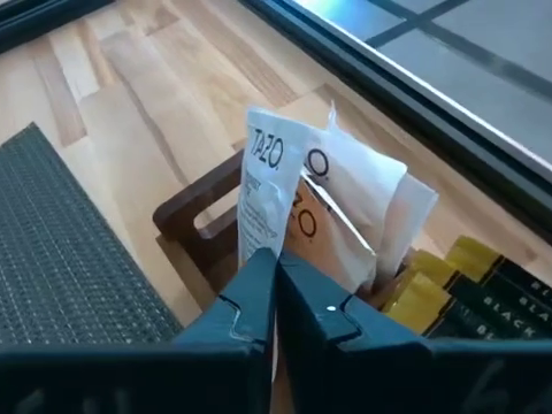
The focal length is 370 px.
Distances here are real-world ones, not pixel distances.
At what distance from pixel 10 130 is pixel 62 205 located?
118 millimetres

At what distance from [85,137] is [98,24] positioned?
177 millimetres

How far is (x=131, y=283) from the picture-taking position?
0.211m

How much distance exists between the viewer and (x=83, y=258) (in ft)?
0.737

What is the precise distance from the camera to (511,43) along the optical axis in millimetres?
1392

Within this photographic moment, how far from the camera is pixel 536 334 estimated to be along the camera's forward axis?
0.341 feet

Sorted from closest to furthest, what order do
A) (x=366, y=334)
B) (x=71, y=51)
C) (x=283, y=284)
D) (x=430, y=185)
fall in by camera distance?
1. (x=366, y=334)
2. (x=283, y=284)
3. (x=430, y=185)
4. (x=71, y=51)

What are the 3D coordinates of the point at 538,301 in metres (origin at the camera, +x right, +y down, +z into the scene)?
(0.071, 0.026, 0.106)

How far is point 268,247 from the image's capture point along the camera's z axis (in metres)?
0.108

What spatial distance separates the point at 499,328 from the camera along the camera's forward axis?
4.19 inches

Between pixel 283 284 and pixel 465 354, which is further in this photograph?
pixel 283 284

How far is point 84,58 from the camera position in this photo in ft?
1.162

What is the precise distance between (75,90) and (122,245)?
0.186m

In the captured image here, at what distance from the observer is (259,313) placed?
6.8cm

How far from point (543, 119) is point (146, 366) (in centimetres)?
140.9

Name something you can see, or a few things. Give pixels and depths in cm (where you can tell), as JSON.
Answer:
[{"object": "wooden holder", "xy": [201, 224]}, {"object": "white Tazo tea packet", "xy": [267, 198], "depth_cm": 11.8}]

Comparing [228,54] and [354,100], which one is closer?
[354,100]

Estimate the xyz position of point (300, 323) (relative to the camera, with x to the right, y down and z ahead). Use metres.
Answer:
(0.005, 0.025, 0.080)
